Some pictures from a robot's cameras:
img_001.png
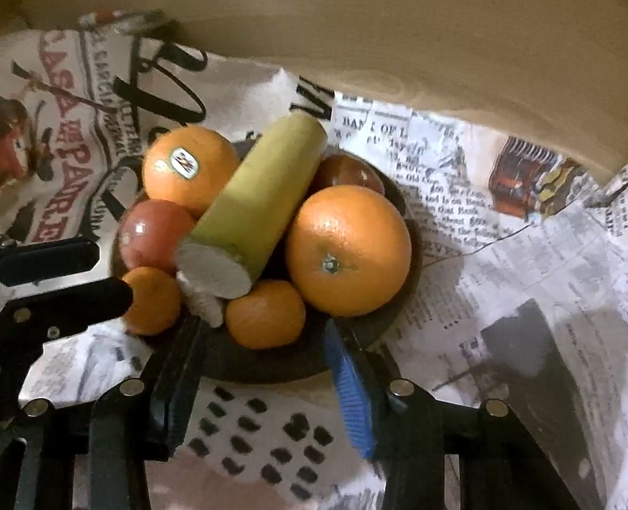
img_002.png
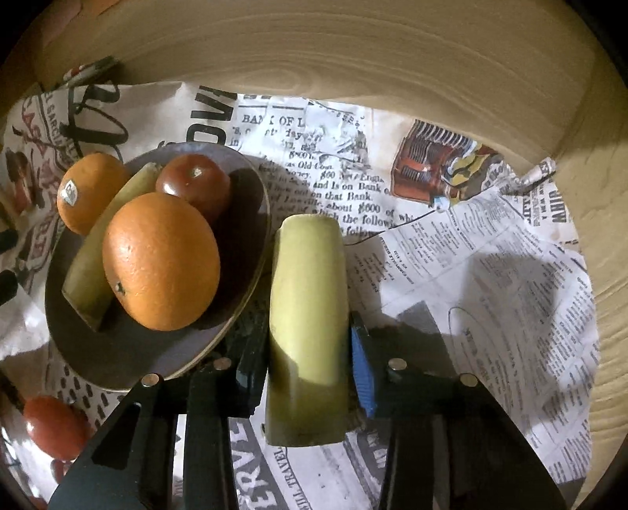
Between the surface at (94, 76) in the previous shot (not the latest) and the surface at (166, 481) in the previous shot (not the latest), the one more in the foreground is the surface at (166, 481) in the previous shot (not the latest).
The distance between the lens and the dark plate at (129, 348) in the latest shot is 10.4 centimetres.
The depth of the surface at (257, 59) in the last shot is 16.2 centimetres.
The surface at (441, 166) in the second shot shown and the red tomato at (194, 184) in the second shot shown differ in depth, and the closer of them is the red tomato at (194, 184) in the second shot shown.
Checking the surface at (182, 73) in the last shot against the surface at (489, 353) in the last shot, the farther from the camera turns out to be the surface at (182, 73) in the last shot.
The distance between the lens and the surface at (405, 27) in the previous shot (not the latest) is 22.2 centimetres.
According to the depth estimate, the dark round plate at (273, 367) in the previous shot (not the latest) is 14.9 centimetres from the camera.
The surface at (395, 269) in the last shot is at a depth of 14.3 centimetres.
